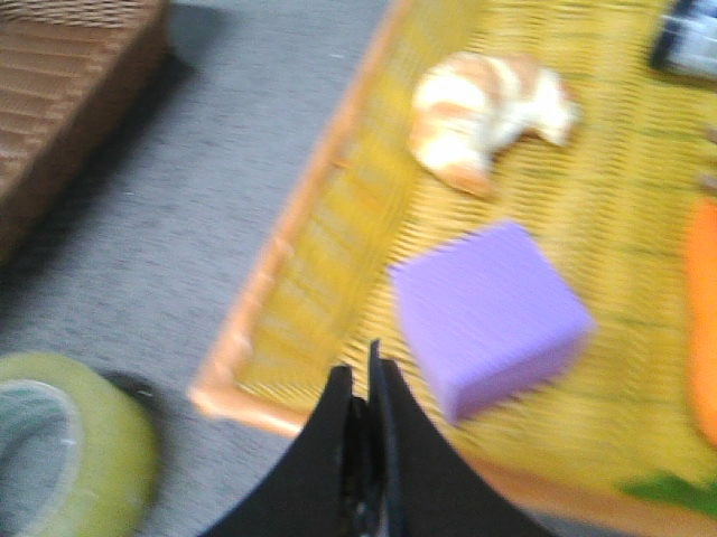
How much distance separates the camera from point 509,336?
21.7 centimetres

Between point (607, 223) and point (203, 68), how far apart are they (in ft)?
1.08

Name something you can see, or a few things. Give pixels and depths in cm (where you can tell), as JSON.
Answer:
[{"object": "tape", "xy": [67, 449]}, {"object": "purple block", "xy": [486, 319], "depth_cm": 22.2}, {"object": "yellow basket", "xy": [286, 291], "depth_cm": 25.9}]

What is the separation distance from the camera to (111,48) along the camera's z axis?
0.37 metres

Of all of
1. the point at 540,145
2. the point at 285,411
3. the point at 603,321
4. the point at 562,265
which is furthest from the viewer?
the point at 540,145

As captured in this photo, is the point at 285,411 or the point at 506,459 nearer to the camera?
the point at 285,411

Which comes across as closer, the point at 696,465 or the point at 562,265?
the point at 696,465

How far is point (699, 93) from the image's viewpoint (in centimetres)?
35.4

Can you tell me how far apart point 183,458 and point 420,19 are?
29.4 centimetres

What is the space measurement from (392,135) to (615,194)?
135mm

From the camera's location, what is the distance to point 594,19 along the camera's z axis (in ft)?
1.32

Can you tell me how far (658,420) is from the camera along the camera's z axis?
251mm

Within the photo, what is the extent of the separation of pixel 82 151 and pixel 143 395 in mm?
185

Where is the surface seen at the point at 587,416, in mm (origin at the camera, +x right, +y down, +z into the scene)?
(107, 74, 255)

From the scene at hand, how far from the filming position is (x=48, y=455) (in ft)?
0.97

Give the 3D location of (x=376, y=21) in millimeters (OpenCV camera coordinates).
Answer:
(18, -191, 454)

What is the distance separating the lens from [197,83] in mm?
442

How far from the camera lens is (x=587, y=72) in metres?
0.38
